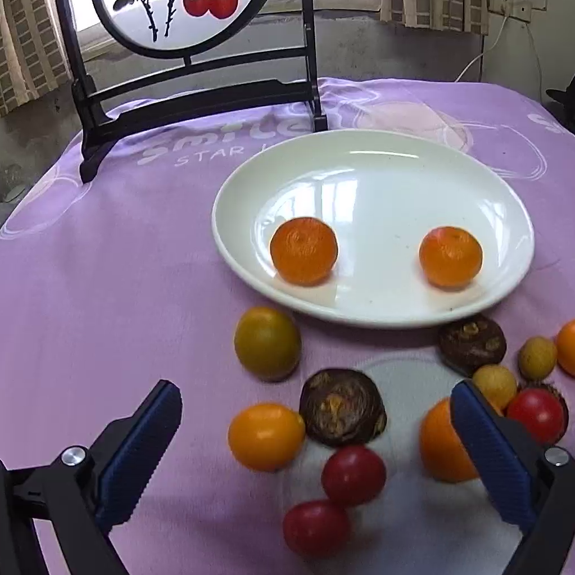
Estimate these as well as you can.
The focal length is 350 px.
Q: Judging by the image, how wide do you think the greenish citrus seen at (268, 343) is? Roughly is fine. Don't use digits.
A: Four centimetres.
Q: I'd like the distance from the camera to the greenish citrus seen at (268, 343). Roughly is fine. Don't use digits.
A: Eighteen centimetres.
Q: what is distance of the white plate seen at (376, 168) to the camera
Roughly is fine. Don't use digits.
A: Thirty-three centimetres.
